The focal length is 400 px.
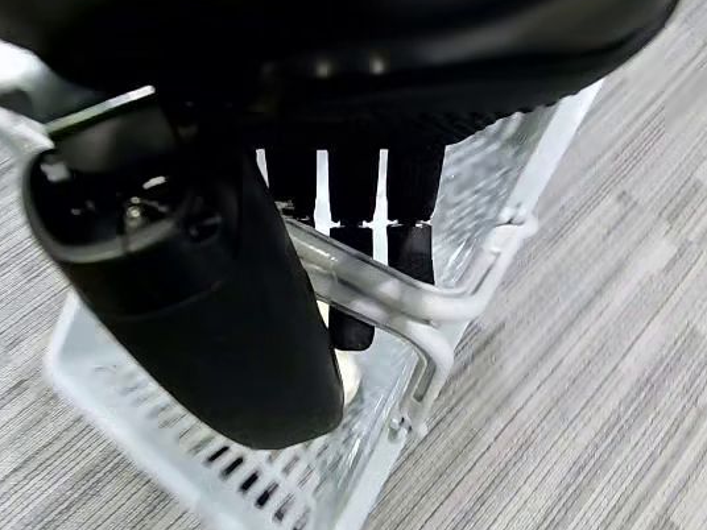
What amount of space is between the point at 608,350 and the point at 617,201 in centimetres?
28.4

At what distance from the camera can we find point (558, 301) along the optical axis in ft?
2.264

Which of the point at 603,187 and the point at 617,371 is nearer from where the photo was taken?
the point at 617,371

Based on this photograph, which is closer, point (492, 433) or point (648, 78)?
point (492, 433)

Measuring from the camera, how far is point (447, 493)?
567 millimetres

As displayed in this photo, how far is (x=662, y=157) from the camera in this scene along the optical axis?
0.817m

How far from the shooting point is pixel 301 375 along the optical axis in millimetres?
77

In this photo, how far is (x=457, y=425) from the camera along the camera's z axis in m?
0.603

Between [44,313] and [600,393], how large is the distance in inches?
34.66

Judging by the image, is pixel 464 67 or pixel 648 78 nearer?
pixel 464 67

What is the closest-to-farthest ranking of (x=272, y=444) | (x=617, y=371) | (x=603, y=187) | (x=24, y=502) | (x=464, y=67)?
1. (x=464, y=67)
2. (x=272, y=444)
3. (x=24, y=502)
4. (x=617, y=371)
5. (x=603, y=187)

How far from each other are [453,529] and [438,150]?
2.001ft

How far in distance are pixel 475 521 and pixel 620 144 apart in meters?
0.732

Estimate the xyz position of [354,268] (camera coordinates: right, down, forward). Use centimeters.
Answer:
(0.0, 0.1, 11.1)

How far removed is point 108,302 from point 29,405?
2.298ft

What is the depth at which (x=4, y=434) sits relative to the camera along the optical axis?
1.759 ft

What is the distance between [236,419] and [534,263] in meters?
0.716

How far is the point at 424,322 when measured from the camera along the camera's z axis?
124 mm

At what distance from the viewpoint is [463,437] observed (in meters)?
0.597

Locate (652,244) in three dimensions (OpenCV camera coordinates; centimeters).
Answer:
(52.4, -3.6, 74.5)

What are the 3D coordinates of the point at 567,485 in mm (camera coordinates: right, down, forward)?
(304, 315, 587)

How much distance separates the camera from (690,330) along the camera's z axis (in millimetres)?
692

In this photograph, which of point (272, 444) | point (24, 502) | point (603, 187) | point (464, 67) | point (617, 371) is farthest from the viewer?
point (603, 187)
